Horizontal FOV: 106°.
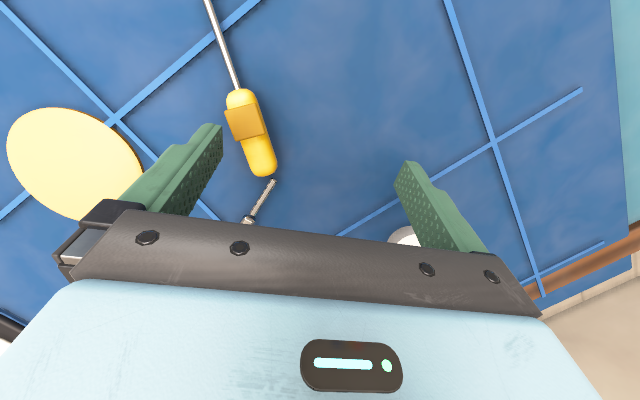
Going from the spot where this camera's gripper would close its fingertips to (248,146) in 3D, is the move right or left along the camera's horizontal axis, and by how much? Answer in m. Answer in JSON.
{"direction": "left", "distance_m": 0.046}

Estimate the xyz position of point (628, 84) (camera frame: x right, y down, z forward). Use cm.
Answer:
(24.7, -9.2, 19.3)

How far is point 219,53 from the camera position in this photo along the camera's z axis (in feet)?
0.507

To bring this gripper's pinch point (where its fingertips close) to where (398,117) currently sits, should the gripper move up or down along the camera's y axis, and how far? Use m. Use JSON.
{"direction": "up", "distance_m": 0.035}

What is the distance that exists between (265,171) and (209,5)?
10.0cm

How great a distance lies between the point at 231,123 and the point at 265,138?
0.023 m

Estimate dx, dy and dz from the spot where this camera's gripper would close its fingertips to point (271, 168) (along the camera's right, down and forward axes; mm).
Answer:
(-32, 4, 21)

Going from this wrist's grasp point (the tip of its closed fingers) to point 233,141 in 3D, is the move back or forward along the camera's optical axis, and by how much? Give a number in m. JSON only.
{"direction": "forward", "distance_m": 0.027}

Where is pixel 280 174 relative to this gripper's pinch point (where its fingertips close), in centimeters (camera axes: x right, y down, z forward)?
(-2.9, 0.6, 4.1)

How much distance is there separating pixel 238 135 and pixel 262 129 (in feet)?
0.053

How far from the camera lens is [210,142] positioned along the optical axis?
0.120 m

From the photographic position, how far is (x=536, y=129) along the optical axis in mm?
193

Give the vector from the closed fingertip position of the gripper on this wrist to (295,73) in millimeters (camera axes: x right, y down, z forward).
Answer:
(-14, -59, 12)

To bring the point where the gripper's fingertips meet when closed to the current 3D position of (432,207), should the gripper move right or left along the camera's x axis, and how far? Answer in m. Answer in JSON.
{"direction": "right", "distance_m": 0.058}

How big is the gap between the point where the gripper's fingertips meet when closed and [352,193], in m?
0.064

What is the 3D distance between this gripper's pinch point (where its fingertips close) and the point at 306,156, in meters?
0.038

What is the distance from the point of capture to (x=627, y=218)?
0.787 ft

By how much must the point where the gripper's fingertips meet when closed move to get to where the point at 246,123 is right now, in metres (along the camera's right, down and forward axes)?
(-0.044, -0.022, 0.003)

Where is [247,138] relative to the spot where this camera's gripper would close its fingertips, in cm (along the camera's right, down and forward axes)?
(-4.5, -1.4, 0.7)

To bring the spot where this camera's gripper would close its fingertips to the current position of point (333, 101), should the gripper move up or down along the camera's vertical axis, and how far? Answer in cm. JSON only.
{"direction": "up", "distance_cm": 4.4}
